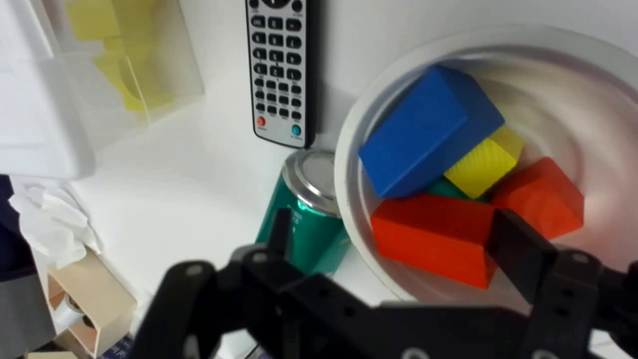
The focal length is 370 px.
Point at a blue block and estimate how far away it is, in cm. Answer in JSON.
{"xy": [446, 116], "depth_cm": 14.8}
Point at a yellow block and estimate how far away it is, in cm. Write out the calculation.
Position in the image: (490, 160)
Edges: (458, 187), (518, 136)
Span in pixels = sqrt((518 - 458)**2 + (187 - 136)**2) = 79 px
Real span ~ 3.9 cm
Distance from the camera = focal length * real span / span in pixels = 370 * 3.9 / 79 = 18.3 cm
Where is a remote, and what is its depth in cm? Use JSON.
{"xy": [280, 21], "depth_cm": 21.7}
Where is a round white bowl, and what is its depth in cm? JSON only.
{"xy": [557, 78], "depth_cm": 16.6}
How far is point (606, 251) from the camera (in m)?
0.175
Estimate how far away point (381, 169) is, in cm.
16.6
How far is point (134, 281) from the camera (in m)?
0.541
